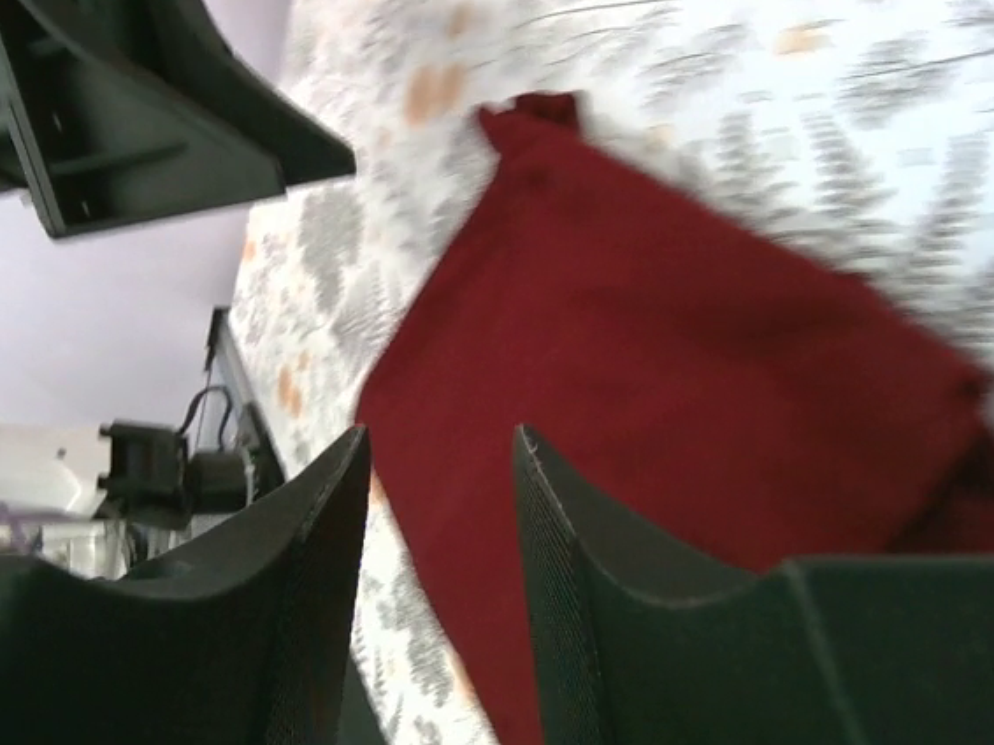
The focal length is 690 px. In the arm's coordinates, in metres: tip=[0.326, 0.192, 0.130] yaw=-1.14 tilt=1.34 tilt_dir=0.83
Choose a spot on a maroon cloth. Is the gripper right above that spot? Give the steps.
Maroon cloth: pixel (724, 382)
Spot straight below the gripper: (746, 459)
Gap right in the picture: about -0.006 m
Gap up in the picture: about 0.024 m
Picture right, in the arm's axes = (cos(yaw), sin(yaw)) = (cos(-1.14), sin(-1.14)) = (0.418, -0.909)
Picture up, in the arm's axes = (-sin(yaw), cos(yaw)) = (0.909, 0.418)
Move = gap right * picture right + gap up * picture up = -0.006 * (0.418, -0.909) + 0.024 * (0.909, 0.418) = (0.019, 0.015) m
New position = tip + move = (0.326, 0.192) + (0.019, 0.015) = (0.345, 0.207) m
Distance to move = sqrt(0.019^2 + 0.015^2) = 0.024 m
Lined up (within 0.02 m)? 0.024 >= 0.02, so no
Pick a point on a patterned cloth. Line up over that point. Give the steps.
Patterned cloth: pixel (803, 71)
Spot straight below the gripper: (746, 459)
Gap right in the picture: about 0.028 m
Gap up in the picture: about 0.116 m
Picture right, in the arm's axes = (cos(yaw), sin(yaw)) = (cos(-1.14), sin(-1.14)) = (0.418, -0.909)
Picture up, in the arm's axes = (-sin(yaw), cos(yaw)) = (0.909, 0.418)
Move = gap right * picture right + gap up * picture up = 0.028 * (0.418, -0.909) + 0.116 * (0.909, 0.418) = (0.117, 0.023) m
New position = tip + move = (0.326, 0.192) + (0.117, 0.023) = (0.443, 0.215) m
Distance to move = sqrt(0.117^2 + 0.023^2) = 0.119 m
Already lined up (within 0.02 m)? 0.119 >= 0.02, so no
